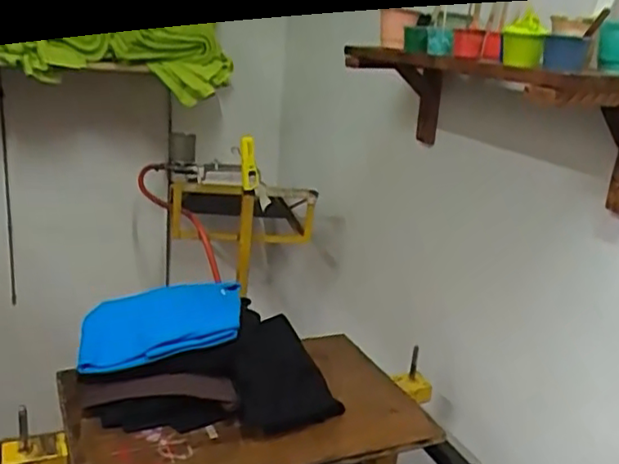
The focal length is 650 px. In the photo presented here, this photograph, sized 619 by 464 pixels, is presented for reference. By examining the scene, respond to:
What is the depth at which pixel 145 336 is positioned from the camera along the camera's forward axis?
42.87 inches

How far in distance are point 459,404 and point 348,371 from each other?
1.159 feet

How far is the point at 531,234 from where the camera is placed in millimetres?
1239

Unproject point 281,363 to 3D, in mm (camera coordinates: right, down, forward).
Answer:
(-52, 247, 1230)

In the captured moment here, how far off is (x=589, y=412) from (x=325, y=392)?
0.549 metres

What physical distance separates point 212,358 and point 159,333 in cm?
10.9

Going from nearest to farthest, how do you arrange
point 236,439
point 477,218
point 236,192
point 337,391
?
point 236,439 → point 337,391 → point 477,218 → point 236,192

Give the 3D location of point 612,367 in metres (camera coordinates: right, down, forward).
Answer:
(0.583, 0.261, 1.233)

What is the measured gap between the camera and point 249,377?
1188mm

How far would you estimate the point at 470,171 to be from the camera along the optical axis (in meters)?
1.320

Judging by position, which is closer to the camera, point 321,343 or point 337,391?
point 337,391

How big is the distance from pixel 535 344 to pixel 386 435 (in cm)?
43.1

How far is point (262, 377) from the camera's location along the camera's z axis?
119.4 cm

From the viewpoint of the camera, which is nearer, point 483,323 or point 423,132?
point 483,323

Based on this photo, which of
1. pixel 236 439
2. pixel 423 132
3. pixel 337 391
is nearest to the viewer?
pixel 236 439

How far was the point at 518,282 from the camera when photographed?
1318 mm

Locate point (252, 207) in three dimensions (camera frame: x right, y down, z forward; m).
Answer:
(-0.165, -0.072, 1.887)

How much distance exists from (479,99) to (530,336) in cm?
51.4

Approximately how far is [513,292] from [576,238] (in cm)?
24.1

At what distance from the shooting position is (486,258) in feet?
4.414

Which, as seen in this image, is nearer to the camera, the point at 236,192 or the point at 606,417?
the point at 606,417

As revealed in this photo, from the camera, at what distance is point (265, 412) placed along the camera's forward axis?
1.154m

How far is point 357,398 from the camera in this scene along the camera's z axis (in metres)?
1.231
